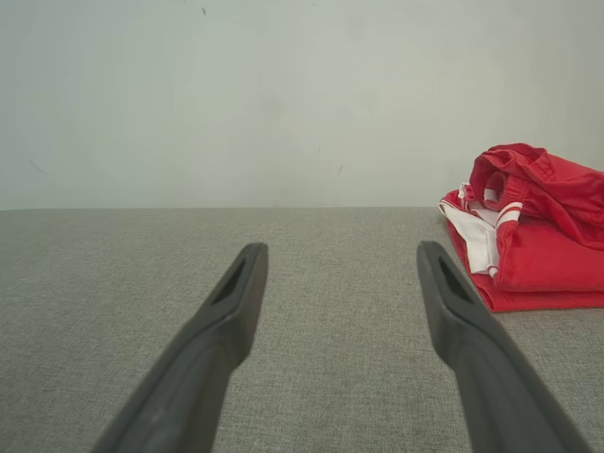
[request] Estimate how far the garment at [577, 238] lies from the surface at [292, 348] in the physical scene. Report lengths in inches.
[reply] Approx. 8.0 inches.
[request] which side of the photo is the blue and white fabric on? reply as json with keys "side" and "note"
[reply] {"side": "right", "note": "the fabric is red and white, not blue and white"}
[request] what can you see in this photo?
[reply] bunched fabric, a grey surface, a pale wall, gripper fingers
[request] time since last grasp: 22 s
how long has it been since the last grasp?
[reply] 22 s
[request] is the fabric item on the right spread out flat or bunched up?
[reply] bunched up
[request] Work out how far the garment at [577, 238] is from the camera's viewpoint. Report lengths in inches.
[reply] Approx. 9.3 inches.
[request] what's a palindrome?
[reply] it's a word or phrase that reads the same forwards and backwards, like "level".
